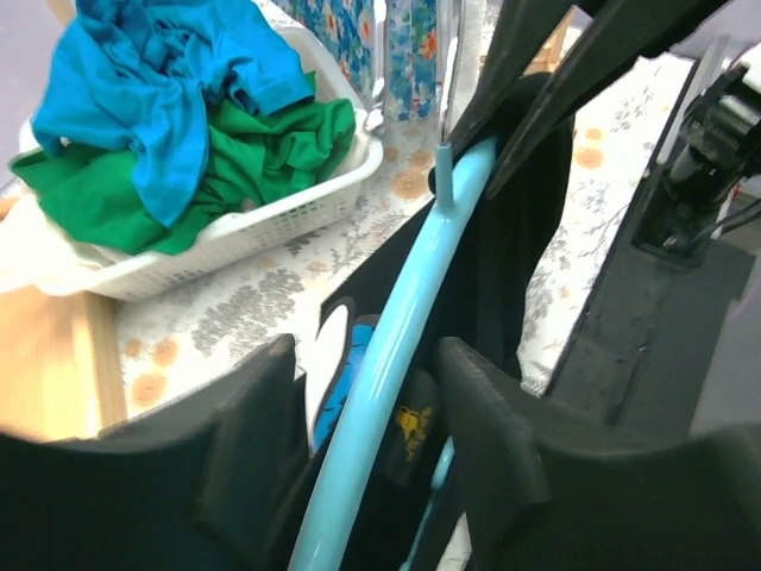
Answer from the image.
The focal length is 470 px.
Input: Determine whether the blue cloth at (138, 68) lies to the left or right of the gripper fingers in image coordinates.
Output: left
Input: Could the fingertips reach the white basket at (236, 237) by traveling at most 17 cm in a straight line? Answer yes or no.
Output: no
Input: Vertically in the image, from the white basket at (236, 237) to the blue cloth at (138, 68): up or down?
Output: up
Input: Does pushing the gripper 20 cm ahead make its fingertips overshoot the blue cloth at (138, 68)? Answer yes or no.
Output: no
